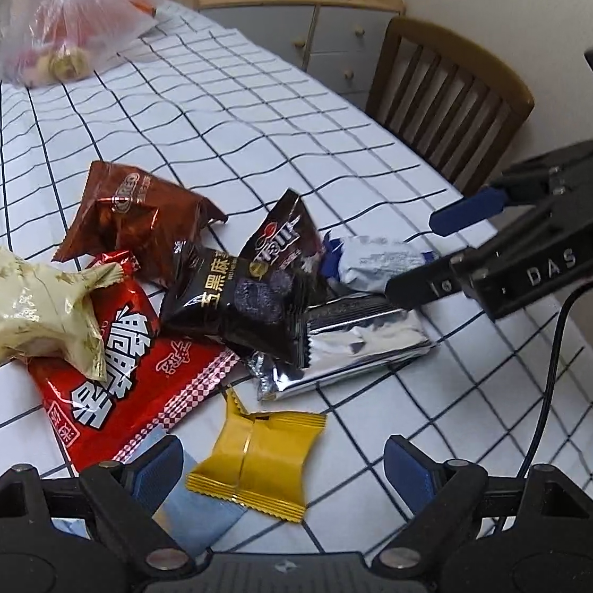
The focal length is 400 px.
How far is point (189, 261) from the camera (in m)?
0.197
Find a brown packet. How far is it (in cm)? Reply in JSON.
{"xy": [130, 209], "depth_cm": 19.7}
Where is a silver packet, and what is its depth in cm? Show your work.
Position in the image: (355, 334)
Edges: (324, 303), (347, 377)
Size in the image = sqrt((347 - 324)**2 + (377 - 303)**2) = 77 px
Actual size ~ 4.3 cm
Depth = focal length * actual size / size in the image = 400 * 4.3 / 77 = 22.3 cm
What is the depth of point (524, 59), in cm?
57.0
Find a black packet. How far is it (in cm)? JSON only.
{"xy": [242, 303], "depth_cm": 18.2}
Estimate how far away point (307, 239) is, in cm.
22.5
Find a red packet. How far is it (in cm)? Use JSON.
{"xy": [157, 377], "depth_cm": 18.6}
